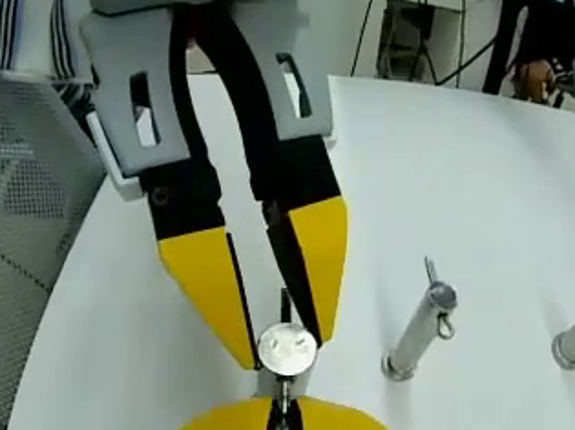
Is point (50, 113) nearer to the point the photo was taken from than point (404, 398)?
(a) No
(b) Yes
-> (a)
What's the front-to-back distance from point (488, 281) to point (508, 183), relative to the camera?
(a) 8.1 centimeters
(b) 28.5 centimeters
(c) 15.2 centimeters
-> (a)
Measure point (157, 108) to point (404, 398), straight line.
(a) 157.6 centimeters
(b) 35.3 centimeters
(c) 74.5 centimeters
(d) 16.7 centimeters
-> (d)
